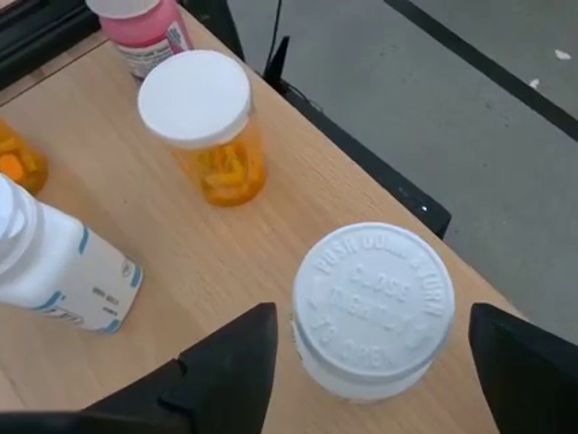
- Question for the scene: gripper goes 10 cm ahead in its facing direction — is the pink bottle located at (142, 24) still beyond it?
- Yep.
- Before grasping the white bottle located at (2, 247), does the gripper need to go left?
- Yep.
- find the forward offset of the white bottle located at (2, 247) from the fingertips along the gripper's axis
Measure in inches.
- The approach depth from the fingertips to the white bottle located at (2, 247) is about 1 in.
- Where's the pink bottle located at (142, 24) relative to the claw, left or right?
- To line up with the pink bottle located at (142, 24), the gripper must shift left.
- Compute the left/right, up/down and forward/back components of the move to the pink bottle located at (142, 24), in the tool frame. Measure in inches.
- In the gripper frame, the offset from the fingertips to the pink bottle located at (142, 24) is 4 in left, 3 in up and 5 in forward.
